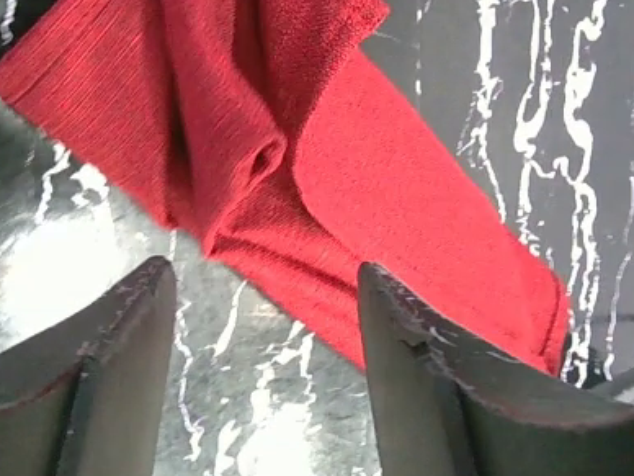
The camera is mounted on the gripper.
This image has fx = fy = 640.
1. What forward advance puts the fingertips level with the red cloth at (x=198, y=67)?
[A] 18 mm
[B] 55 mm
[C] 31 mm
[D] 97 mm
B
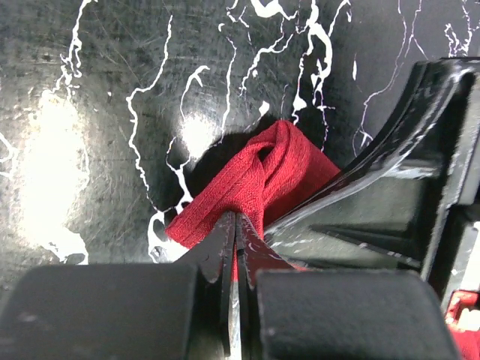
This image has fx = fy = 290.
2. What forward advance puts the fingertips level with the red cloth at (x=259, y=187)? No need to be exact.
6 mm
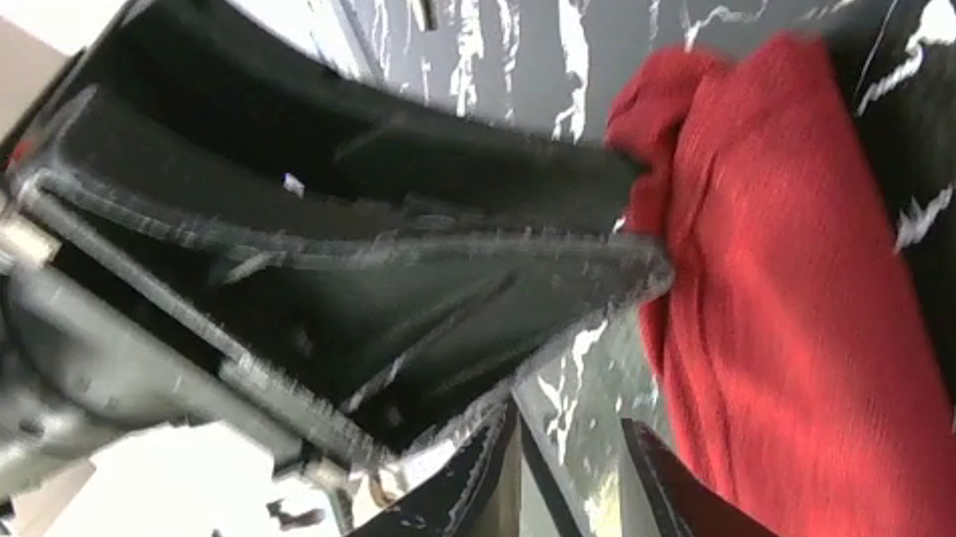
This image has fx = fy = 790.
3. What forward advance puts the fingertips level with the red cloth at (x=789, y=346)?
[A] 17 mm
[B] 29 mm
A
